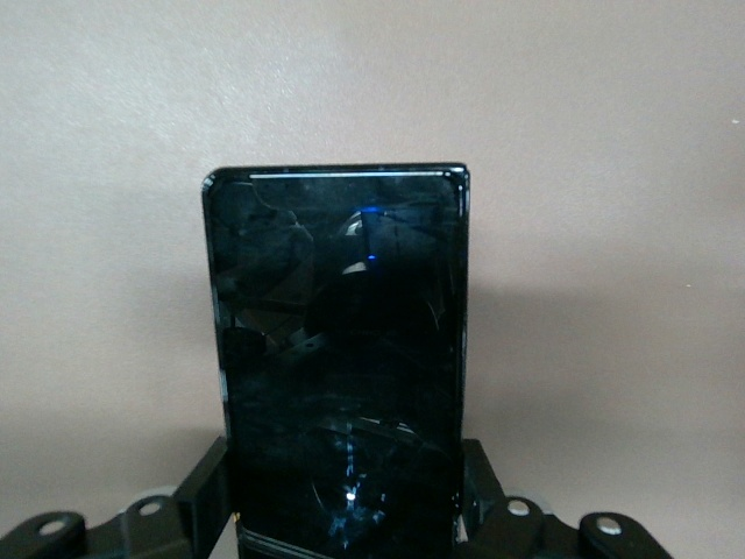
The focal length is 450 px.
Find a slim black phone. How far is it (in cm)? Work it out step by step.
Pixel: (338, 262)
Opposite edges: (220, 361), (463, 361)
Span in pixels = 463 − 220 = 243 px
True span ≈ 6.8 cm
Distance from the camera = focal length × true span / span in pixels = 450 × 6.8 / 243 = 12.6 cm
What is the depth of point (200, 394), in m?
0.181
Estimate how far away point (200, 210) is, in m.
0.171
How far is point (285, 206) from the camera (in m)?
0.115
